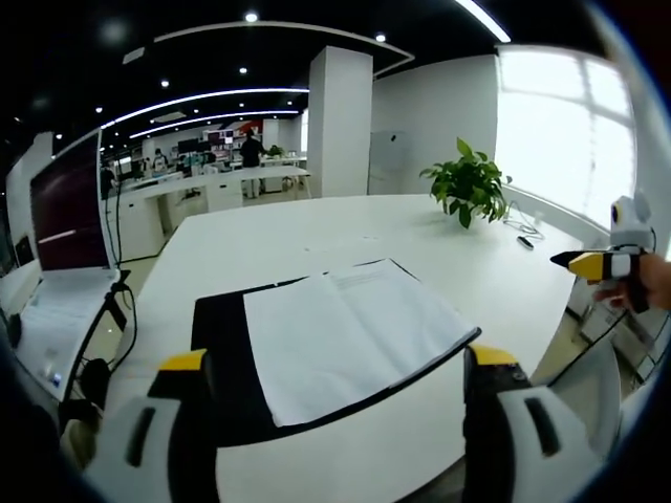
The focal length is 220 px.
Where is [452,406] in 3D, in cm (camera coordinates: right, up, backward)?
(15.6, -21.1, -21.6)

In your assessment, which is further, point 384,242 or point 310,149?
point 310,149

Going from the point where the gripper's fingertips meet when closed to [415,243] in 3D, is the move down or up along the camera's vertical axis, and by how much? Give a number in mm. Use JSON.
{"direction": "up", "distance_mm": 84}

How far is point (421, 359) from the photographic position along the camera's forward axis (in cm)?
28.4

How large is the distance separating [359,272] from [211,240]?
522 millimetres

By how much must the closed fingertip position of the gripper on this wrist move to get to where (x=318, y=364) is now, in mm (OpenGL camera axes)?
(-32, -104, -172)

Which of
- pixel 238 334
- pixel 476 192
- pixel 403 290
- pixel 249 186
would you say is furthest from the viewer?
pixel 249 186

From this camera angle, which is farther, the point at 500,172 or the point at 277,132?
the point at 277,132

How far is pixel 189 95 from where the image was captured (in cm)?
303.4

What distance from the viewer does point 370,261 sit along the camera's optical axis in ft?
1.885

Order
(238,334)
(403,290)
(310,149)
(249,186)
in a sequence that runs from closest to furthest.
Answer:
1. (238,334)
2. (403,290)
3. (310,149)
4. (249,186)

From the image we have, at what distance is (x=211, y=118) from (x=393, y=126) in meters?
5.415

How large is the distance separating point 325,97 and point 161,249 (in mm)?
2833

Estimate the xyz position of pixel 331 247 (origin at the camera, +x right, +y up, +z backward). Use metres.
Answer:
(-0.018, 0.011, -0.640)

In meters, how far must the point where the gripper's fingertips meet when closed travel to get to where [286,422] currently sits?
0.185

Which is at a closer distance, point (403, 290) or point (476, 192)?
point (403, 290)

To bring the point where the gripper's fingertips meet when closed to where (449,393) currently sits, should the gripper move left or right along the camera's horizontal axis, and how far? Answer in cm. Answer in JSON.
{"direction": "right", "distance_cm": 15.4}

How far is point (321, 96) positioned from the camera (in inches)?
94.45

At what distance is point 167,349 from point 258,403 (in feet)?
0.658

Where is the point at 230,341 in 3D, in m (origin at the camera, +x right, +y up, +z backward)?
(-0.180, -0.149, -0.315)

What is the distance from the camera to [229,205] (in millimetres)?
2128

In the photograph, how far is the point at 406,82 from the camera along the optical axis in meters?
2.705

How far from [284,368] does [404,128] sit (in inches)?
143.14

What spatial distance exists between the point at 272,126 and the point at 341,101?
450.2 cm

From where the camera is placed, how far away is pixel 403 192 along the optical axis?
130.54 inches

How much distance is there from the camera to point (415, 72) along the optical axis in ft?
8.131

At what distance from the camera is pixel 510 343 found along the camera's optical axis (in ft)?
0.977
